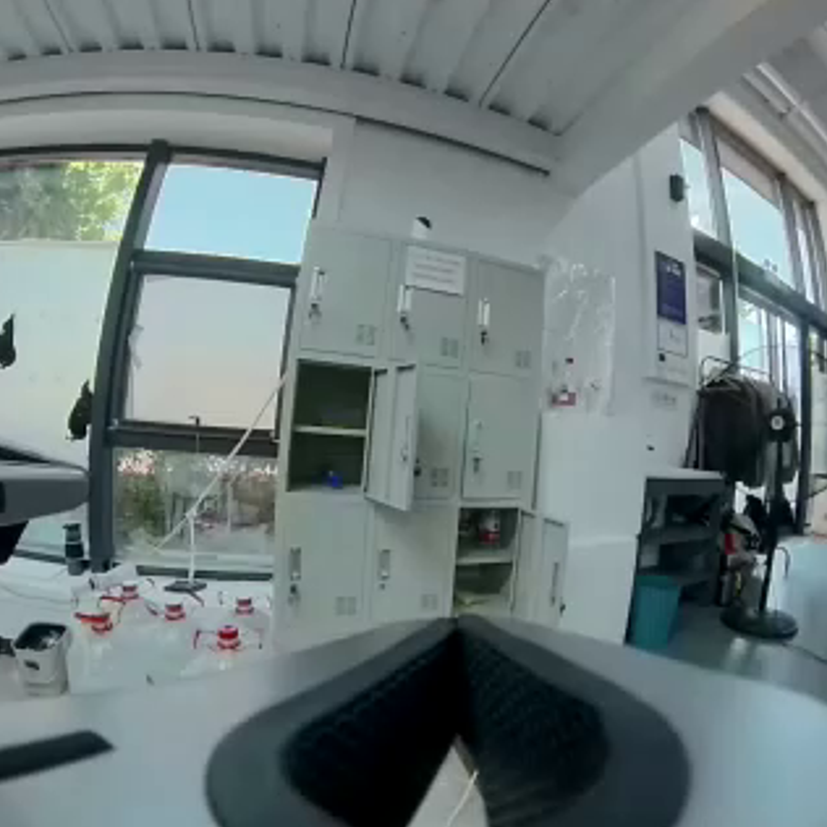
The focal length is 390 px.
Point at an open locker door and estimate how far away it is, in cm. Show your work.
Position in the image: (399, 438)
Edge pixels: (389, 505), (396, 370)
Size in pixels = √((396 - 389)² + (505 - 370)²) = 135 px
Physical size ≈ 40.5 cm
Distance from the camera = focal length × physical size / size in pixels = 390 × 40.5 / 135 = 117.0 cm
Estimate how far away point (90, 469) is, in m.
1.447
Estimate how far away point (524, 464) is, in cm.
143.5
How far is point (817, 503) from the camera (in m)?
3.295
